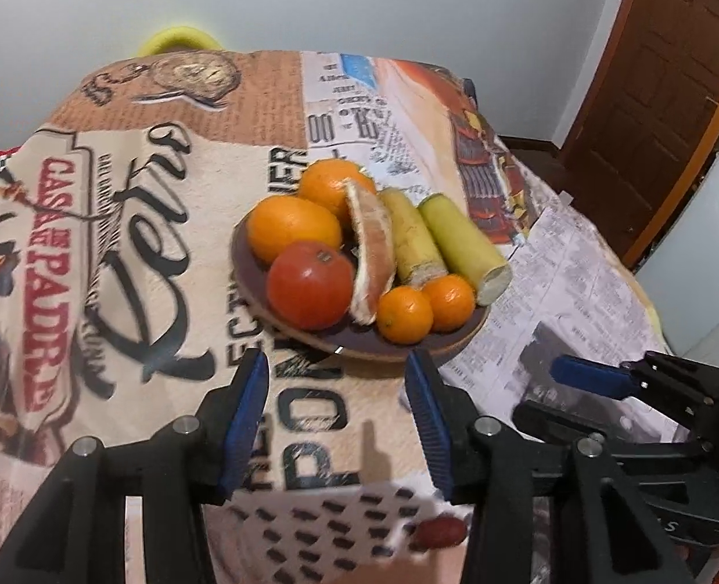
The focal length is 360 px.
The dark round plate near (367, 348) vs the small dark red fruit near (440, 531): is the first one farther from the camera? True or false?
true
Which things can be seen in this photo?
plate, orange fruits, round red fruit, peeled piece, yellow-green pieces, small dark red item, printed cloth, gripper, door
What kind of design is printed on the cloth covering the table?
vintage-style lettering and pictures
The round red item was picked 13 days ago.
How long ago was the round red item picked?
13 days ago
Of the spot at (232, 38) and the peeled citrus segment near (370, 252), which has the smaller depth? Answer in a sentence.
The peeled citrus segment near (370, 252) is nearer the lens.
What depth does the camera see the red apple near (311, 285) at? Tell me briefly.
18 cm from the camera.
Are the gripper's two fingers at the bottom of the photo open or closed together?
The two fingers are open, with a gap between them.
